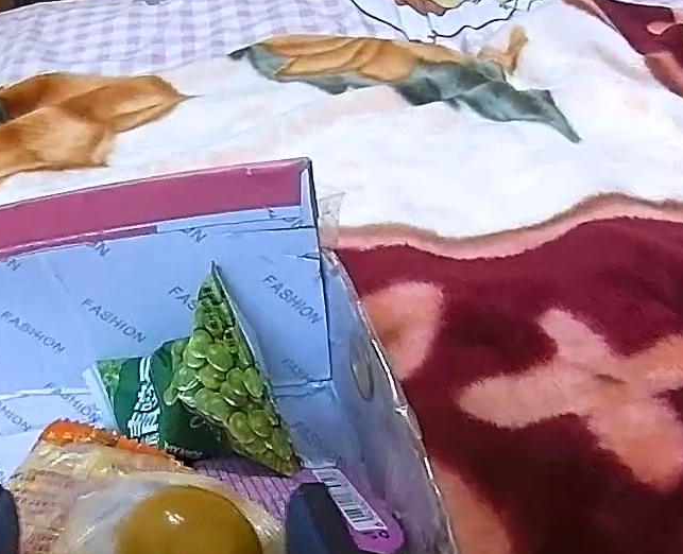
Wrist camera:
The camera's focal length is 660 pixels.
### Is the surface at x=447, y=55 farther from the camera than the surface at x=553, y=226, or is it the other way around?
the surface at x=447, y=55

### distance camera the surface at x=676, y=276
0.256 m

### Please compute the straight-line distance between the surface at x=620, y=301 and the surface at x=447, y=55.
0.378 m

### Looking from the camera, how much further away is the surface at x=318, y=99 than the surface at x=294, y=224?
0.339 m

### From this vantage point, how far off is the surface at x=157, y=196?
0.163 m

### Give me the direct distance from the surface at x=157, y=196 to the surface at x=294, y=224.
0.036 m

